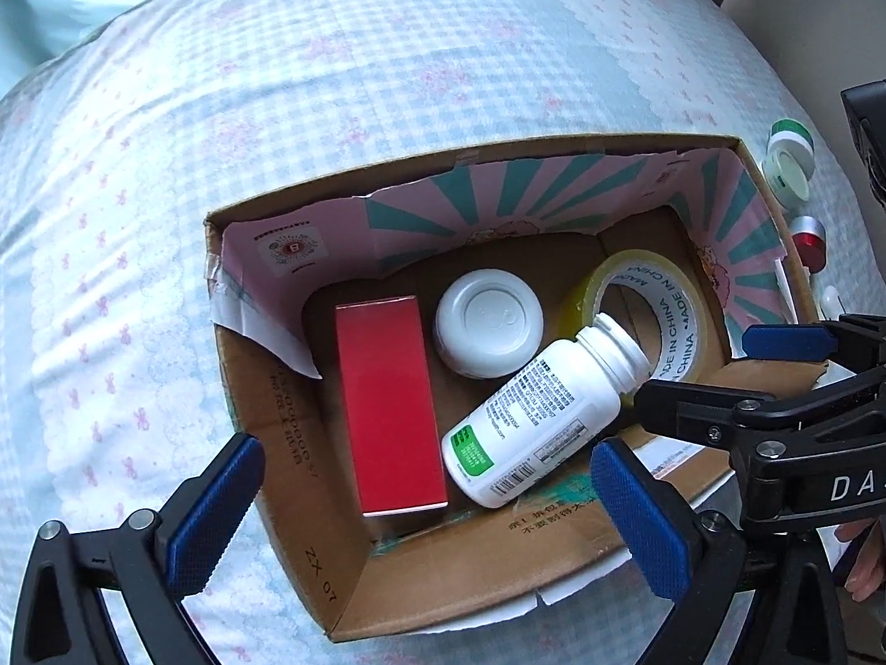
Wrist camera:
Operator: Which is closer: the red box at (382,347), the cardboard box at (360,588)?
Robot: the cardboard box
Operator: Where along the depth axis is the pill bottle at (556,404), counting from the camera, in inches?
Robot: 6.3 in
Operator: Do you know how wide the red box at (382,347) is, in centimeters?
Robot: 4.1 cm
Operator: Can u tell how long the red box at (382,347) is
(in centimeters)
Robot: 10.3 cm
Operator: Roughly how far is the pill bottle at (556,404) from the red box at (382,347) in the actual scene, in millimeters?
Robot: 84 mm
